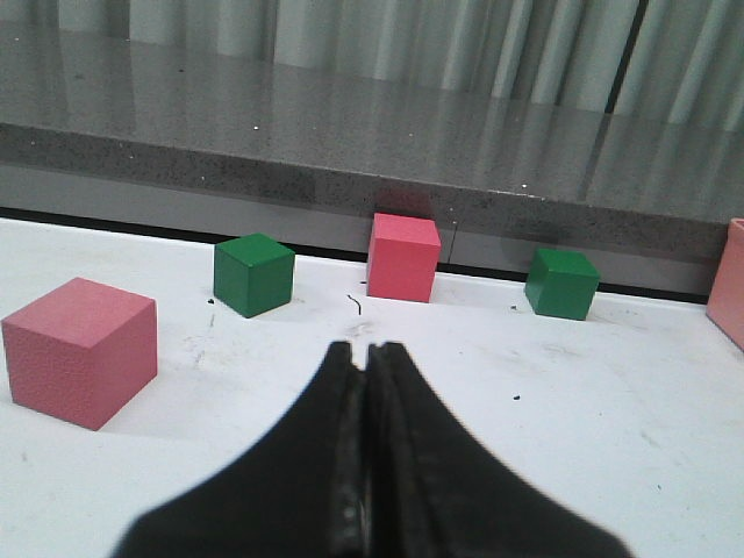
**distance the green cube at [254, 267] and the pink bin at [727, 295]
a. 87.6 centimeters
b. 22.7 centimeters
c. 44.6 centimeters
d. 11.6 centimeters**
c

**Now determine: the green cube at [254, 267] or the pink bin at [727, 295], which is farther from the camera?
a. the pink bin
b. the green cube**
a

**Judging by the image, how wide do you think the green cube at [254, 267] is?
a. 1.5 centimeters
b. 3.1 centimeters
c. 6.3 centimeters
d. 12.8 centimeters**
c

